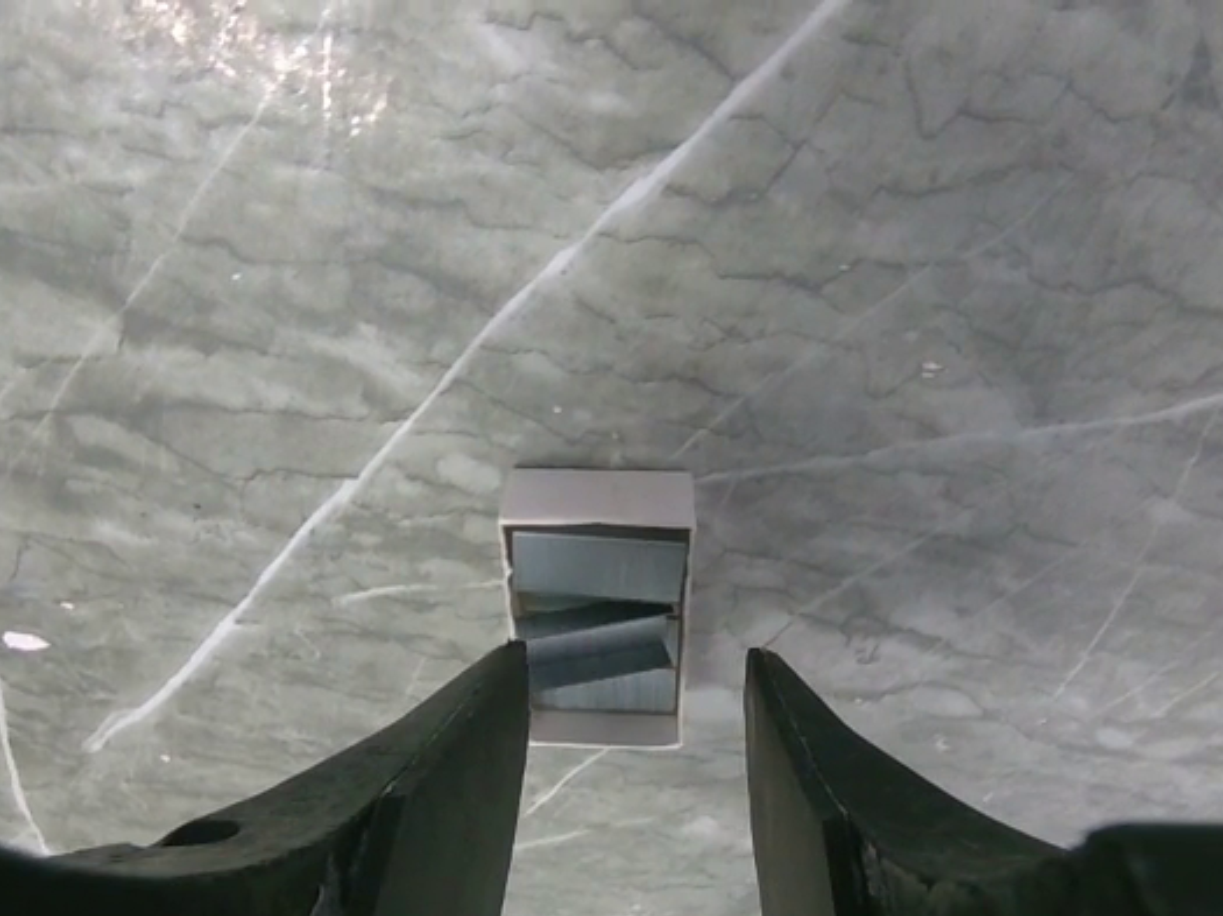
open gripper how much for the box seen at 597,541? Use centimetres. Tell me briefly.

Approximately 2.9 cm.

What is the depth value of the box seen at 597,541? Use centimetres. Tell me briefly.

14.0 cm or so.

